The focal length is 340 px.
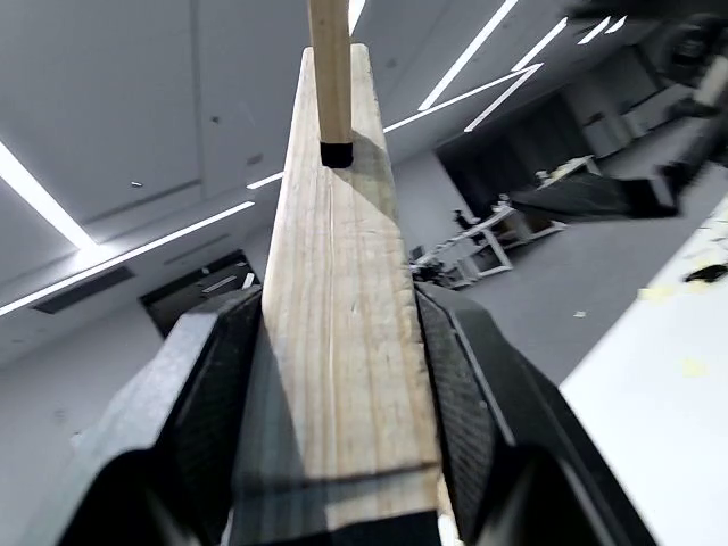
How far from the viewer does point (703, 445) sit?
1.291 feet

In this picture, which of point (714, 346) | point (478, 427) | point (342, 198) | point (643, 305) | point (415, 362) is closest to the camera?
point (478, 427)

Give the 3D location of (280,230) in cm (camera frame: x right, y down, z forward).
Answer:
(-2.5, -1.7, 10.8)

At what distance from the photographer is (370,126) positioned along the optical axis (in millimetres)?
140

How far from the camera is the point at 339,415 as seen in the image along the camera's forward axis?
0.073m

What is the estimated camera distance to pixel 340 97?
111 mm

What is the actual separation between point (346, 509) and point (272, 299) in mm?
51

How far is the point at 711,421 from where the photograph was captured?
415 millimetres

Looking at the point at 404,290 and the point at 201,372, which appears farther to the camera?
the point at 404,290

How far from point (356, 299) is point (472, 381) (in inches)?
1.55

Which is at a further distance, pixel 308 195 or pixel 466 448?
pixel 308 195

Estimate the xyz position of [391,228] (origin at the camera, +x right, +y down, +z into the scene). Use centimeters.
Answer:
(1.0, -1.7, 10.7)

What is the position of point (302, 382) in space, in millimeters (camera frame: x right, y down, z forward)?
(-13, 22, 78)

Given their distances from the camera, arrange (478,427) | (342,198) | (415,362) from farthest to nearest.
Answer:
(342,198), (415,362), (478,427)

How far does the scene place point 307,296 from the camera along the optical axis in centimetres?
9.1

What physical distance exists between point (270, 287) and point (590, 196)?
0.164 meters

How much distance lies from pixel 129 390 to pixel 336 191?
0.271 ft

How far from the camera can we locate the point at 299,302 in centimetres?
9.0

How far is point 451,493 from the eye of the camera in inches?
2.65

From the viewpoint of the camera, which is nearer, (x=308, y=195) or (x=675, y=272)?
(x=308, y=195)

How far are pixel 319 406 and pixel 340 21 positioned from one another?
101 millimetres

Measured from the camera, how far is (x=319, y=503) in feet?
0.212

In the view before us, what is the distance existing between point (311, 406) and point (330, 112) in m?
0.092
